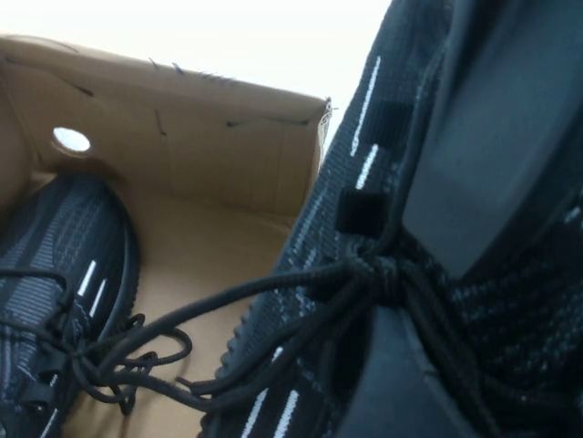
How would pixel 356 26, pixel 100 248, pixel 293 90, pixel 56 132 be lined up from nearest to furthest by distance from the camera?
1. pixel 293 90
2. pixel 100 248
3. pixel 56 132
4. pixel 356 26

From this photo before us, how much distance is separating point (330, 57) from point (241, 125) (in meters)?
0.217

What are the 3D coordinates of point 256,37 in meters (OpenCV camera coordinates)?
(-0.030, -0.181, 0.519)

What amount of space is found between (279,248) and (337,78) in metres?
0.191

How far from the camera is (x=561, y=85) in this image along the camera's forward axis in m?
0.083

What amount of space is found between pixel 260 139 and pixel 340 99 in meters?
0.172

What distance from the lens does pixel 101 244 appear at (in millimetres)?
343

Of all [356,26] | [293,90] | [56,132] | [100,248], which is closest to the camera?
[293,90]

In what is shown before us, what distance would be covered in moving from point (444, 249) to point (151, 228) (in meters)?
0.319

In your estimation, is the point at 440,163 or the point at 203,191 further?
the point at 203,191

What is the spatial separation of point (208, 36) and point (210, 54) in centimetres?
2.3

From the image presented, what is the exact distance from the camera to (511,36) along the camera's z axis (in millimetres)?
92

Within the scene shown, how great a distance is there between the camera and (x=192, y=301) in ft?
1.211

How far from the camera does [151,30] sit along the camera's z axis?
0.509m

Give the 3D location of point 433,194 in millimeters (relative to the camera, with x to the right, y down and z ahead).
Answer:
(27, -7, 105)

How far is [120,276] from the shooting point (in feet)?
1.142

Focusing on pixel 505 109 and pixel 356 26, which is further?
pixel 356 26

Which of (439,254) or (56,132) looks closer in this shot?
(439,254)

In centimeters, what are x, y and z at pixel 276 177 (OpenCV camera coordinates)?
(-0.8, -3.7, 37.2)

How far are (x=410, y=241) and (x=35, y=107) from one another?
0.319 m

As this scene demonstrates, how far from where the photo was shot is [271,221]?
409 mm

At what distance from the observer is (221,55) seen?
1.646 feet

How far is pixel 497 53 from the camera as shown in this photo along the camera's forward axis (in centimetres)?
9.4
